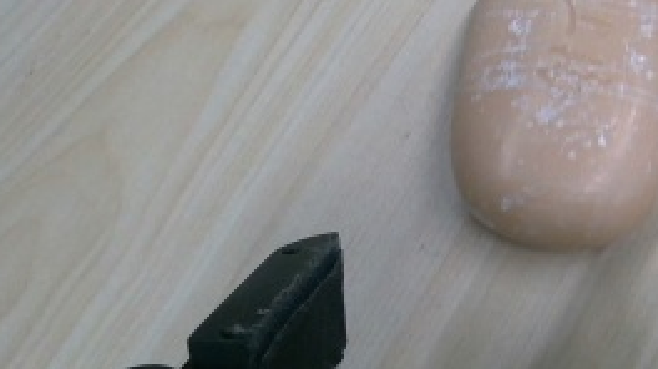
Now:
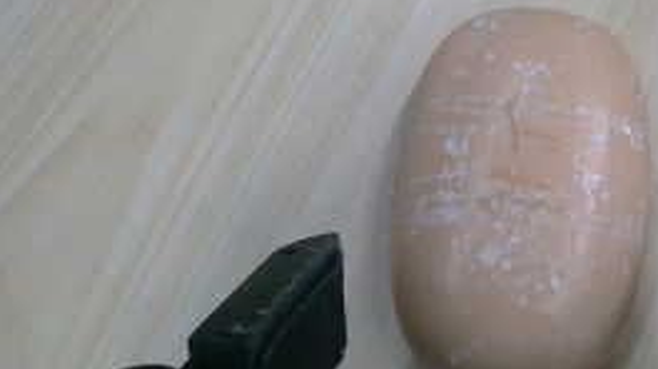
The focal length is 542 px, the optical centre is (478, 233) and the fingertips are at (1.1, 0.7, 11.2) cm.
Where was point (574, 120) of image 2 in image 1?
[626, 11]
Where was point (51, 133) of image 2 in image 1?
[153, 18]
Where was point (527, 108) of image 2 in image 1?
out of view
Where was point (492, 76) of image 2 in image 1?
out of view
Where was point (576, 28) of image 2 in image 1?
out of view
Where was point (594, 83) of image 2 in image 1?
out of view
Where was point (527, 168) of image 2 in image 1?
[582, 46]
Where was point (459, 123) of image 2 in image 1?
[524, 8]
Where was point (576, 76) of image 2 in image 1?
out of view
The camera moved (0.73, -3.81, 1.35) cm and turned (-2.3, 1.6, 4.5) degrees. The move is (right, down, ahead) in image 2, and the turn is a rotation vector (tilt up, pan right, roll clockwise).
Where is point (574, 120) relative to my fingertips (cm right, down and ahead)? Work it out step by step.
In image 1: (626, 11)
Lens distortion: small
Corrected for the turn = (626, 11) rotated by (2.3, -1.6, -4.5) degrees = (593, -24)
Parallax in y = -24 - 120 = -144 px
Pixels from centre = -24 - 233 = -257 px
Depth = (focal length · move down - pixels from centre · move ahead) / parallax = (542 · (-3.81) - (-257) · 1.35) / (-144) = (-2065.02 - (-346.95)) / (-144) = -1718.07 / (-144) = 11.9 cm
Right of the camera = (x - centre x) · depth / focal length = (574 - 478) · 11.9 / 542 = 2.1 cm
Down from the camera = (y - centre y) · depth / focal length = (120 - 233) · 11.9 / 542 = -2.5 cm
From the fingertips = (right, down, depth) - fingertips = (2.1, -2.5, 11.9) - (1.1, 0.7, 11.2) = (1.0, -3.2, 0.7) cm
Between the fingers? no
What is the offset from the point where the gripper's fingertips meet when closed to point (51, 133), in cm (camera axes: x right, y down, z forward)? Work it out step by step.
In image 1: (153, 18)
Lens distortion: small
Corrected for the turn = (153, 18) rotated by (2.3, -1.6, -4.5) degrees = (109, 16)
Parallax in y = 16 - 133 = -117 px
Pixels from centre = 16 - 233 = -217 px
Depth = (focal length · move down - pixels from centre · move ahead) / parallax = (542 · (-3.81) - (-217) · 1.35) / (-117) = (-2065.02 - (-292.95)) / (-117) = -1772.07 / (-117) = 15.1 cm
Right of the camera ≈ -12.1 cm
Down from the camera ≈ -2.8 cm
From the fingertips = (right, down, depth) - fingertips = (-12.1, -2.8, 15.1) - (1.1, 0.7, 11.2) = (-13.2, -3.5, 3.9) cm
Between the fingers? no
